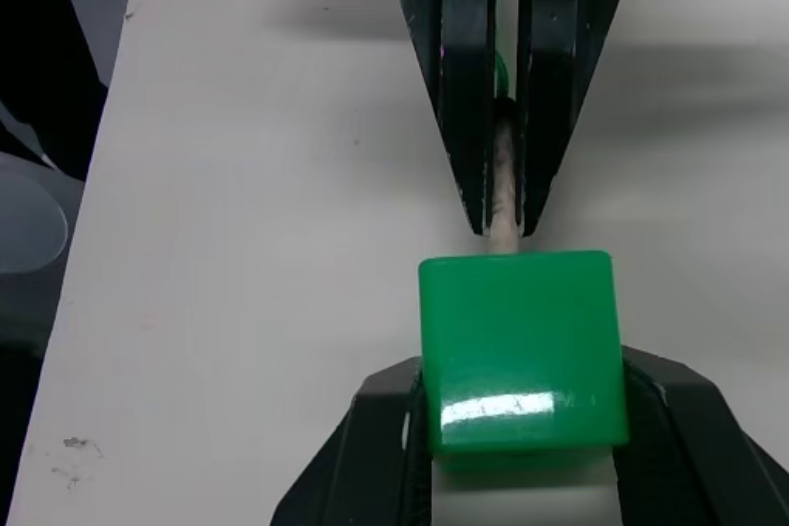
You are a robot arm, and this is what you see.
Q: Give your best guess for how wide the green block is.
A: From the image, the width of the green block is estimated at 0.027 m.
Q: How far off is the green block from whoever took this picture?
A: As far as I can tell, the green block is 0.083 m from the camera.
